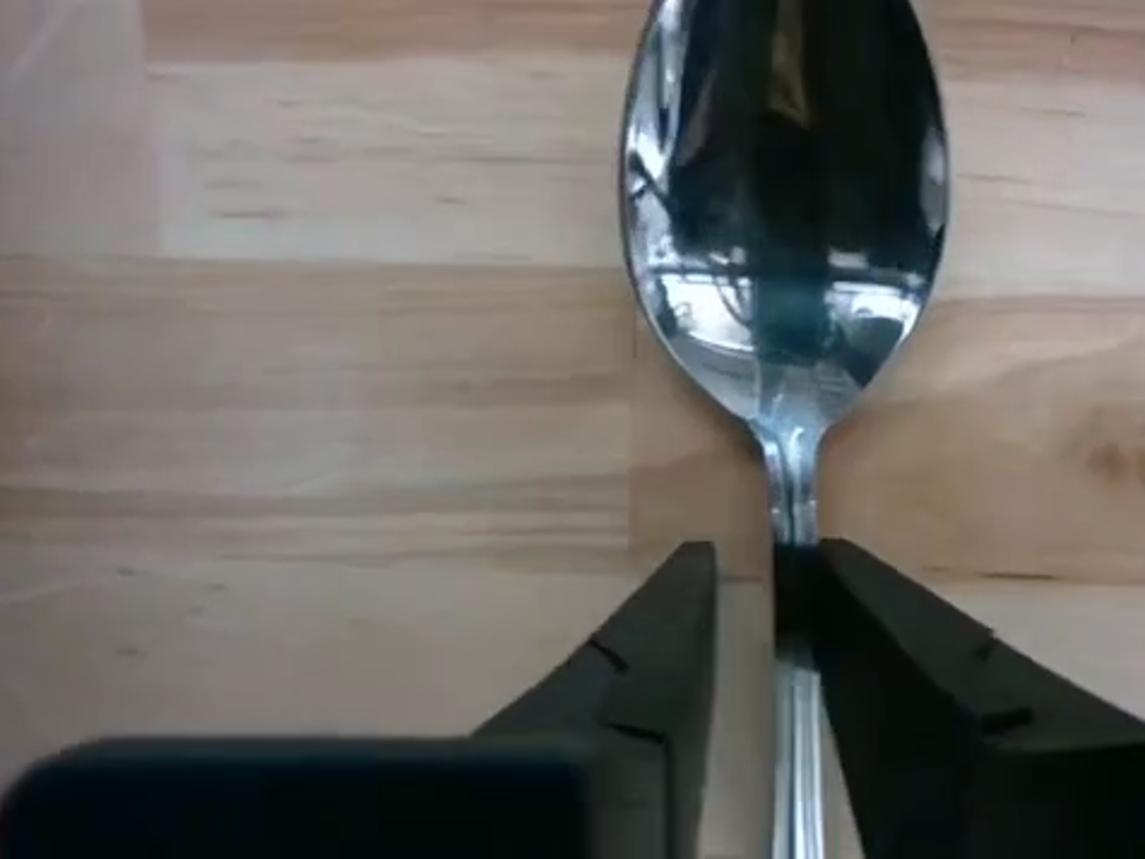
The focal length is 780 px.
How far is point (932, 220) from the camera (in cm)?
9.2
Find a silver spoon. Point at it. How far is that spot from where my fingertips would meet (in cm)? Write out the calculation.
Where the fingertips would meet: at (764, 570), depth ≈ 11.0 cm
Silver spoon: at (785, 138), depth ≈ 9.1 cm
Forward = object depth - fingertip depth = 9.1 - 11.0 = -1.9 cm
Right of the fingertips ≈ 0.1 cm
Down from the fingertips ≈ -5.4 cm
Straight-line distance = √(forward² + right² + down²) = √((-1.9)² + 0.1² + (-5.4)²) = 5.7 cm
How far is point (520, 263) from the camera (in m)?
0.11
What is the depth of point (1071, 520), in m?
0.10
